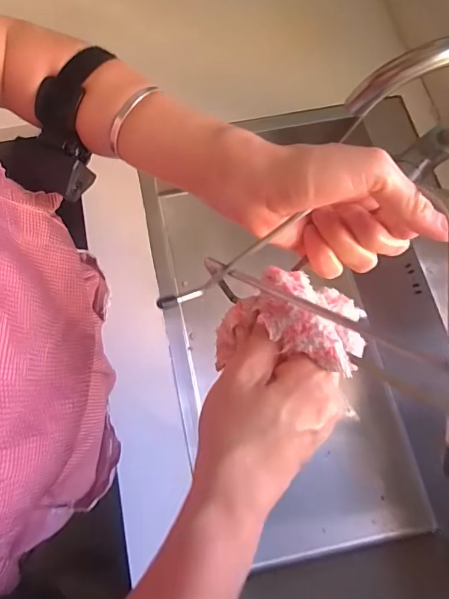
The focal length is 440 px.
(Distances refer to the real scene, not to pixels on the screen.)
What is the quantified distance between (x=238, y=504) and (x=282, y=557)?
619mm

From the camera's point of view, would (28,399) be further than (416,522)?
No

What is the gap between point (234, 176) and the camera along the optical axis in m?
0.270

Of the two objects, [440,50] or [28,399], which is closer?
[28,399]

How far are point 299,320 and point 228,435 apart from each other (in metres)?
0.076

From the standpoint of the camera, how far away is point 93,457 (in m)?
0.483

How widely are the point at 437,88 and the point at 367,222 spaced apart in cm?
52.8

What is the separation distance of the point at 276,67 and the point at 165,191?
320 millimetres

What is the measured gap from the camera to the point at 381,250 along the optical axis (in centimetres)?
30.9

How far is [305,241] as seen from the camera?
0.313 m

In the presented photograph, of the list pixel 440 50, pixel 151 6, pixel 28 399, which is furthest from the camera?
pixel 151 6

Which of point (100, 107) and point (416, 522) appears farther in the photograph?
point (416, 522)

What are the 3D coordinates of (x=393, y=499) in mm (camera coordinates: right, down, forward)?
(251, 287, 860)

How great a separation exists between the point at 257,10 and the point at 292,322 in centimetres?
72.8

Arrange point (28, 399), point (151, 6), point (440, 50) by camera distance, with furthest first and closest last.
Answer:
point (151, 6)
point (440, 50)
point (28, 399)

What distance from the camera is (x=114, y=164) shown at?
61.0 cm

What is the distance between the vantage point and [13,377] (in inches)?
10.34

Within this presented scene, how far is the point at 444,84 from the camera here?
66.9cm

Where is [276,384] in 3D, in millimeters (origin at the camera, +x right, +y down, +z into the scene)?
(27, 42, 286)

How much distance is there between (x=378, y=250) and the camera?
0.308m

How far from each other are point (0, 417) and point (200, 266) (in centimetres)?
62.3

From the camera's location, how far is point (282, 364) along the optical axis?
294 mm

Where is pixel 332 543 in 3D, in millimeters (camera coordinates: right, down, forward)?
(151, 344, 838)
